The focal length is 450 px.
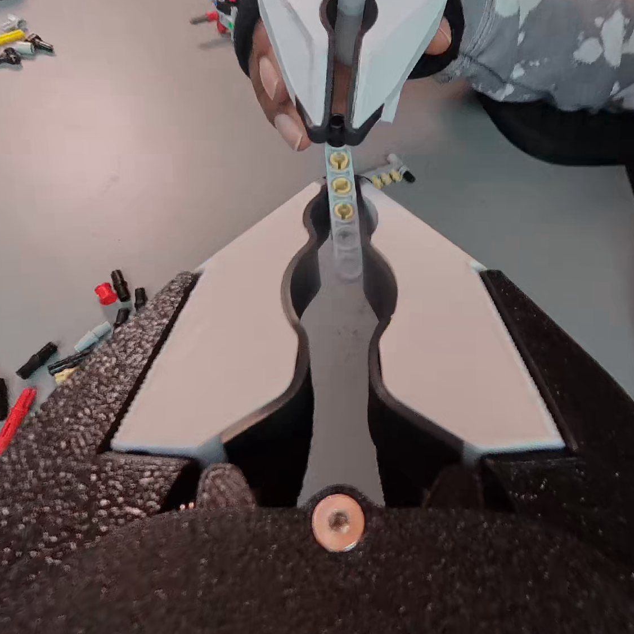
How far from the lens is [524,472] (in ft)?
0.210

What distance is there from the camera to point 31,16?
0.302 meters

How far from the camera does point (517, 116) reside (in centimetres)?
31.5

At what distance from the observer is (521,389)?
0.073 meters

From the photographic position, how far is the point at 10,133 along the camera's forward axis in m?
0.254

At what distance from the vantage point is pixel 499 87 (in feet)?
0.970

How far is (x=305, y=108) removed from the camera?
0.116 m

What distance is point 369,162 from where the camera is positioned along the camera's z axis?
0.958ft

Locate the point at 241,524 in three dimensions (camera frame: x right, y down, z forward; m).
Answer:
(-0.008, 0.022, 0.058)

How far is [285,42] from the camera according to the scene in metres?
0.120
